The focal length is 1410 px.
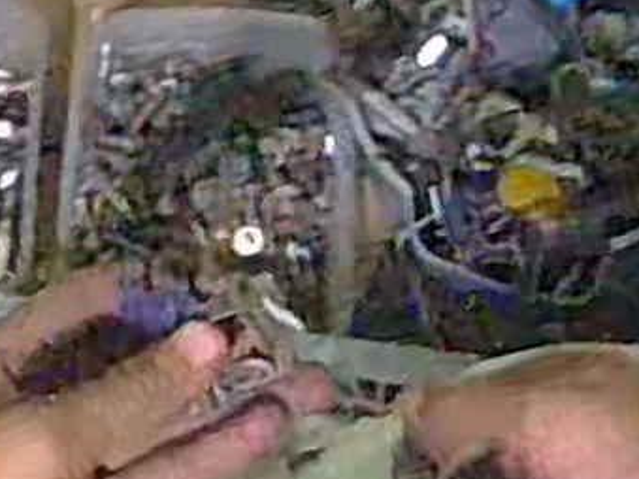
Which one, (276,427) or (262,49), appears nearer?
(276,427)

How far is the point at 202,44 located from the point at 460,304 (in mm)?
248

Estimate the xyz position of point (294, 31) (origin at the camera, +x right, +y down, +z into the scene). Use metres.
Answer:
(-0.016, -0.136, 0.922)

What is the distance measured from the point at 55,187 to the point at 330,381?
22.1 cm

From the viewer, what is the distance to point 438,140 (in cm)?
81.6

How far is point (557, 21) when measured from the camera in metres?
0.83

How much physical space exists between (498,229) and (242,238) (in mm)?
150

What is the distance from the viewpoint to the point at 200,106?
0.89m

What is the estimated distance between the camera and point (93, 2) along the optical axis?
3.308 feet

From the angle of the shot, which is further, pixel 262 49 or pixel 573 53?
pixel 262 49

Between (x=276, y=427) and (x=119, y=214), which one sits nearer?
(x=276, y=427)

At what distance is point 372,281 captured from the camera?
836mm

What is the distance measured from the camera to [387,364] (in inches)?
29.47

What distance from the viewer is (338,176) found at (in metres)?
0.85

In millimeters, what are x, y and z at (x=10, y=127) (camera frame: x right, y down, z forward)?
(-196, -71, 882)

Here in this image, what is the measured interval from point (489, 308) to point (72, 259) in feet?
0.80

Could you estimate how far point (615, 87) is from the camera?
824 mm

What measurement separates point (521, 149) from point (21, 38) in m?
0.35

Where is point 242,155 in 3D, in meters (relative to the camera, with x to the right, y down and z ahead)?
(-0.048, -0.052, 0.870)

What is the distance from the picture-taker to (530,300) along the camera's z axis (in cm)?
81.0

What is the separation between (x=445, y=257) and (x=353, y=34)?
0.499 feet
